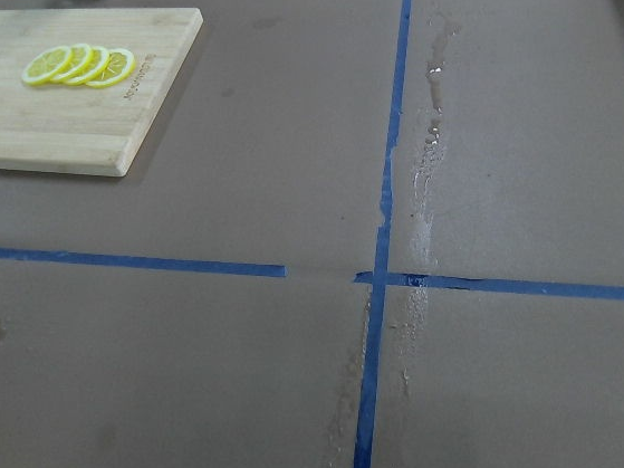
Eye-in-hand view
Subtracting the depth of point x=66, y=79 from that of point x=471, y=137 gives -8.1 cm.
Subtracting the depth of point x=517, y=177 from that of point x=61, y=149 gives 6.3 cm.
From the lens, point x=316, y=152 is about 45.9 cm away.
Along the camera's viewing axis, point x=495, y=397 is 32.2 cm out.
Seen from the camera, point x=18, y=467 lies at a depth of 33.7 cm.
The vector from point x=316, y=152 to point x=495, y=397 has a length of 24.7 cm.
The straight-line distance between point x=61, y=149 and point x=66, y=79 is 9.5 cm.
